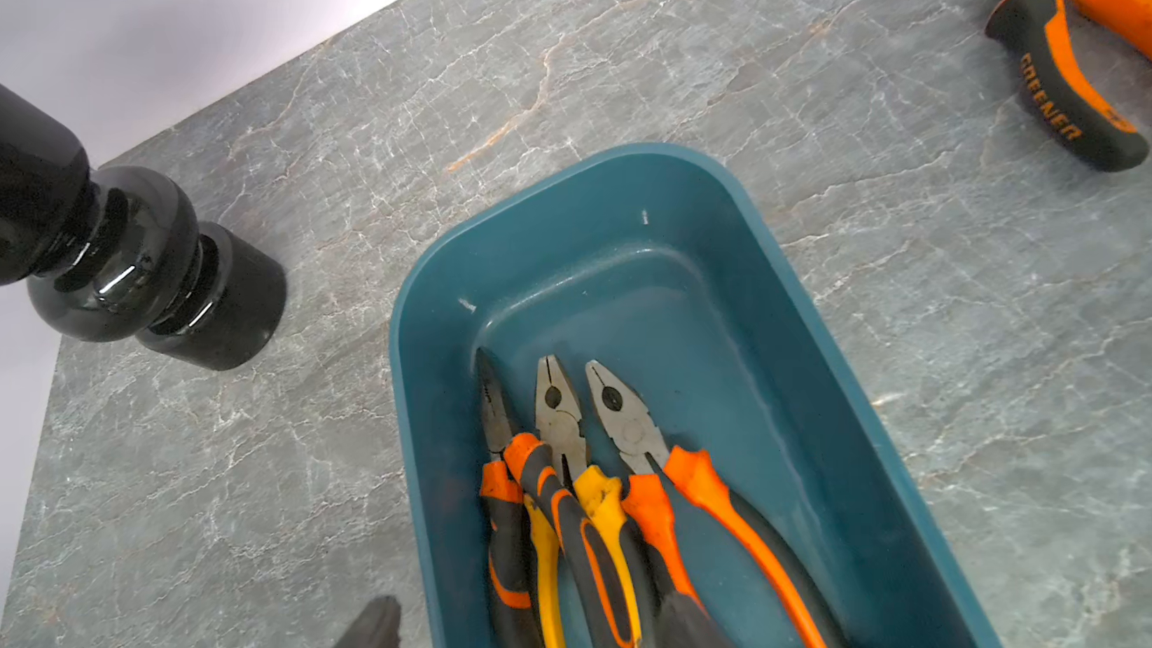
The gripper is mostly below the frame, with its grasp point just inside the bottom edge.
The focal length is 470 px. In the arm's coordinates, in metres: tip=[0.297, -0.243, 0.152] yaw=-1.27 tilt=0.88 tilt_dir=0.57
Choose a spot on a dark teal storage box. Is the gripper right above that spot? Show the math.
Dark teal storage box: pixel (627, 266)
Spot straight below the gripper: (597, 587)
Offset right in the image ≈ 0.021 m
Offset up in the image ≈ 0.149 m
Image right, in the arm's axes = (cos(yaw), sin(yaw)) = (cos(-1.27), sin(-1.27)) = (0.296, -0.955)
Image up, in the arm's axes = (-sin(yaw), cos(yaw)) = (0.955, 0.296)
Move = offset right × image right + offset up × image up = 0.021 × (0.296, -0.955) + 0.149 × (0.955, 0.296) = (0.149, 0.024) m
New position = tip + move = (0.297, -0.243) + (0.149, 0.024) = (0.446, -0.219) m
Length of the move = √(0.149² + 0.024²) = 0.151 m
Lined up (within 0.02 m)? 0.151 ≥ 0.02, so no
